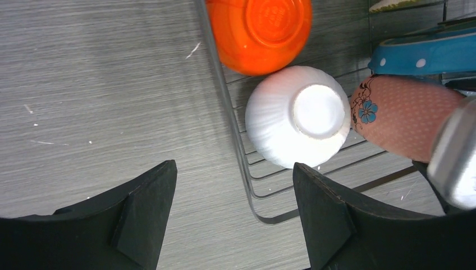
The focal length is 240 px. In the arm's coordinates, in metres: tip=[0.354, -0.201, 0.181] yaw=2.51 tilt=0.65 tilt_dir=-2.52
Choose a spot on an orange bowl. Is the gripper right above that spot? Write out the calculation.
Orange bowl: at (261, 27)
Going straight down, the gripper lands at: (204, 118)
Error right in the image ~ 0.042 m
Error up in the image ~ 0.093 m
Image right, in the arm's axes = (cos(yaw), sin(yaw)) = (cos(2.51), sin(2.51)) = (-0.807, 0.590)
Image up, in the arm's axes = (-sin(yaw), cos(yaw)) = (-0.590, -0.807)
Move = error right * image right + error up * image up = 0.042 * (-0.807, 0.590) + 0.093 * (-0.590, -0.807) = (-0.089, -0.050) m
Goal = tip + move = (0.354, -0.201) + (-0.089, -0.050) = (0.265, -0.251) m
Length of the move = sqrt((-0.089)**2 + (-0.050)**2) = 0.102 m
Lined up (within 0.02 m)? 0.102 >= 0.02, so no
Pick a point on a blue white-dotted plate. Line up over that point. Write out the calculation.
Blue white-dotted plate: at (435, 50)
Going straight down, the gripper lands at: (204, 118)
Error right in the image ~ 0.182 m
Error up in the image ~ 0.074 m
Image right, in the arm's axes = (cos(yaw), sin(yaw)) = (cos(2.51), sin(2.51)) = (-0.807, 0.590)
Image up, in the arm's axes = (-sin(yaw), cos(yaw)) = (-0.590, -0.807)
Move = error right * image right + error up * image up = 0.182 * (-0.807, 0.590) + 0.074 * (-0.590, -0.807) = (-0.191, 0.048) m
Goal = tip + move = (0.354, -0.201) + (-0.191, 0.048) = (0.163, -0.153) m
Length of the move = sqrt((-0.191)**2 + 0.048**2) = 0.197 m
Lined up before moving (within 0.02 m)? 0.197 >= 0.02, so no
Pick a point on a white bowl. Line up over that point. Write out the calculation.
White bowl: at (298, 107)
Going straight down, the gripper lands at: (204, 118)
Error right in the image ~ 0.072 m
Error up in the image ~ 0.025 m
Image right, in the arm's axes = (cos(yaw), sin(yaw)) = (cos(2.51), sin(2.51)) = (-0.807, 0.590)
Image up, in the arm's axes = (-sin(yaw), cos(yaw)) = (-0.590, -0.807)
Move = error right * image right + error up * image up = 0.072 * (-0.807, 0.590) + 0.025 * (-0.590, -0.807) = (-0.073, 0.022) m
Goal = tip + move = (0.354, -0.201) + (-0.073, 0.022) = (0.281, -0.179) m
Length of the move = sqrt((-0.073)**2 + 0.022**2) = 0.076 m
Lined up before moving (within 0.02 m)? 0.076 >= 0.02, so no
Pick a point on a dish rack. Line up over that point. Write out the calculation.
Dish rack: at (250, 160)
Going straight down, the gripper lands at: (204, 118)
Error right in the image ~ 0.060 m
Error up in the image ~ -0.062 m
Image right, in the arm's axes = (cos(yaw), sin(yaw)) = (cos(2.51), sin(2.51)) = (-0.807, 0.590)
Image up, in the arm's axes = (-sin(yaw), cos(yaw)) = (-0.590, -0.807)
Move = error right * image right + error up * image up = 0.060 * (-0.807, 0.590) + (-0.062) * (-0.590, -0.807) = (-0.012, 0.085) m
Goal = tip + move = (0.354, -0.201) + (-0.012, 0.085) = (0.342, -0.116) m
Length of the move = sqrt((-0.012)**2 + 0.085**2) = 0.086 m
Lined up before moving (within 0.02 m)? 0.086 >= 0.02, so no
